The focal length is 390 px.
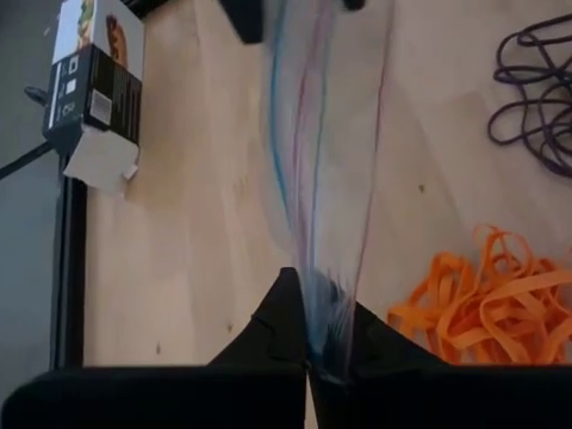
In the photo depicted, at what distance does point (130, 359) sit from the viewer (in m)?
0.327

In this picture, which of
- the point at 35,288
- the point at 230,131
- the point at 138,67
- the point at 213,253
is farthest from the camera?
the point at 35,288

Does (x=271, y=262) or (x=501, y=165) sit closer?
(x=501, y=165)

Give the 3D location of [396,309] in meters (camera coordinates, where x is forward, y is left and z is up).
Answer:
(0.242, -0.069, -0.059)

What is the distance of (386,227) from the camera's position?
270 mm

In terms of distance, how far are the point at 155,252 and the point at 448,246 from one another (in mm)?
248

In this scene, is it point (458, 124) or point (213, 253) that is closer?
point (458, 124)

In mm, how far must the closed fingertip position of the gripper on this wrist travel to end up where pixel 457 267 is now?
153

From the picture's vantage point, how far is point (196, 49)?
41.9 centimetres

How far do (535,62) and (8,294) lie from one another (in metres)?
1.933

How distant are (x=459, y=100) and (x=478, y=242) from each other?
0.104 metres

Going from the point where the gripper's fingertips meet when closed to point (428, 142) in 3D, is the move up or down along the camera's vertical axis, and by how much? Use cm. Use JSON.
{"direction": "up", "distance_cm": 7.1}

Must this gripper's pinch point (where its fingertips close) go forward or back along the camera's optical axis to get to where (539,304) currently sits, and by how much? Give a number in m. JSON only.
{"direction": "forward", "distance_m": 0.083}

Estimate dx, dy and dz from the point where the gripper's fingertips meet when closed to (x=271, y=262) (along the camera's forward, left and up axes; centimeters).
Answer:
(18.9, 1.8, -1.7)

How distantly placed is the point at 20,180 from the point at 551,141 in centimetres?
215.2

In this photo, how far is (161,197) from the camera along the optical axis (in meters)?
0.371

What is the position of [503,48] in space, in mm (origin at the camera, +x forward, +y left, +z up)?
(275, -152, 117)

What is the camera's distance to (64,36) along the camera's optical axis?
1.328 ft

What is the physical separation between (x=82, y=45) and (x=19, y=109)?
2113mm

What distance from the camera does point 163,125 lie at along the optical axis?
40.2cm

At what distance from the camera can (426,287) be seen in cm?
24.3

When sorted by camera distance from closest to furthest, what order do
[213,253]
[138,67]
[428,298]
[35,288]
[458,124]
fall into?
[428,298] → [458,124] → [213,253] → [138,67] → [35,288]

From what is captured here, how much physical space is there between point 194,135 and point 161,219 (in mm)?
89

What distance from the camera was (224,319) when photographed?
300mm

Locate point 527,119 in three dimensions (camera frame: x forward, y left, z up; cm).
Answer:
(25.3, -15.6, 6.1)

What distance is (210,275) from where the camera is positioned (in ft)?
1.046

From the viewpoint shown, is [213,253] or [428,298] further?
[213,253]
